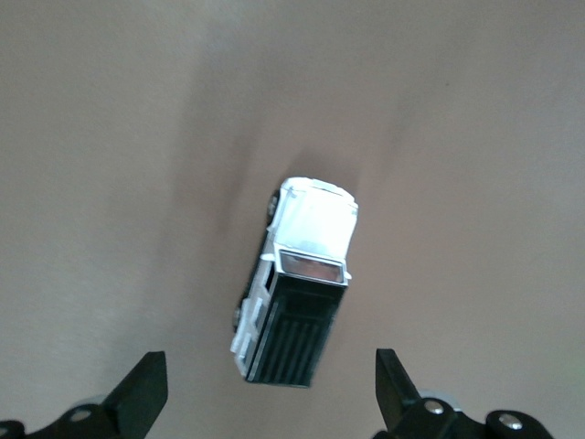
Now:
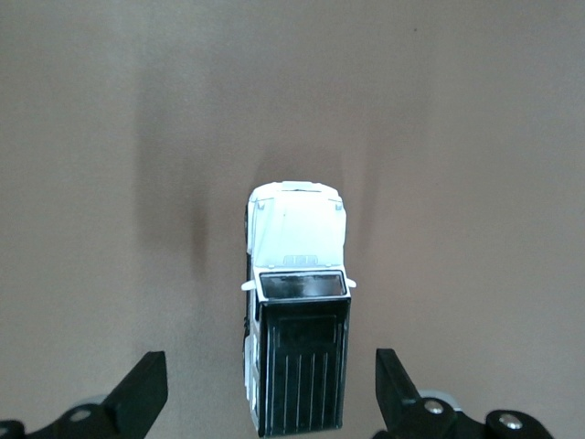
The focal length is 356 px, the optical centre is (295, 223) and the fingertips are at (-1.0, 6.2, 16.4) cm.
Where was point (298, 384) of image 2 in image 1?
[288, 345]
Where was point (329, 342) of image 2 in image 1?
[321, 317]
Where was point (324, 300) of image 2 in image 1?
[326, 283]
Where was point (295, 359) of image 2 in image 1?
[291, 325]
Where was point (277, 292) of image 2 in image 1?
[290, 268]
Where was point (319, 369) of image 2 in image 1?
[306, 337]
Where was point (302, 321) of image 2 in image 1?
[305, 296]
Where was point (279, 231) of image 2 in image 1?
[303, 219]
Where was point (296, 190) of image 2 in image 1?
[323, 189]
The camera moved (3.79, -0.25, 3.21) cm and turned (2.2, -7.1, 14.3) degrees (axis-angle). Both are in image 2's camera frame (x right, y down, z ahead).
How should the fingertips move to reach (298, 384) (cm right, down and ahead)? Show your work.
Match in image 1: (288, 345)
Lens distortion: small
With the camera's turn undone = (288, 345) rotated by (-2.2, 7.1, -14.3) degrees = (365, 354)
Shift in x = 365 - 298 = 67 px
Pixels from centre = 365 - 295 = 70 px
Depth = (focal length * move right - pixels from centre * move ahead) / shift = (356 * 3.79 - 70 * 3.21) / 67 = (1349.24 - 224.7) / 67 = 1124.54 / 67 = 16.8 cm
Right of the camera = (x - centre x) * depth / focal length = (298 - 295) * 16.8 / 356 = 0.1 cm
Down from the camera = (y - centre y) * depth / focal length = (384 - 223) * 16.8 / 356 = 7.6 cm
Offset = (right, down, depth) - fingertips = (0.1, 7.6, 16.8) - (-1.0, 6.2, 16.4) = (1.1, 1.4, 0.4) cm
Would closing now pinch that exact spot? maybe
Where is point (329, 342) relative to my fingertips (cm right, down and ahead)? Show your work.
Match in image 1: (321, 317)
Lens distortion: small
With the camera's turn undone = (321, 317) rotated by (-2.2, 7.1, -14.3) degrees = (391, 319)
Shift in x = 391 - 329 = 62 px
Pixels from centre = 391 - 295 = 96 px
Depth = (focal length * move right - pixels from centre * move ahead) / shift = (356 * 3.79 - 96 * 3.21) / 62 = (1349.24 - 308.16) / 62 = 1041.08 / 62 = 16.8 cm
Right of the camera = (x - centre x) * depth / focal length = (329 - 295) * 16.8 / 356 = 1.6 cm
Down from the camera = (y - centre y) * depth / focal length = (342 - 223) * 16.8 / 356 = 5.6 cm
Offset = (right, down, depth) - fingertips = (1.6, 5.6, 16.8) - (-1.0, 6.2, 16.4) = (2.6, -0.6, 0.4) cm
Would closing now pinch that exact spot? maybe
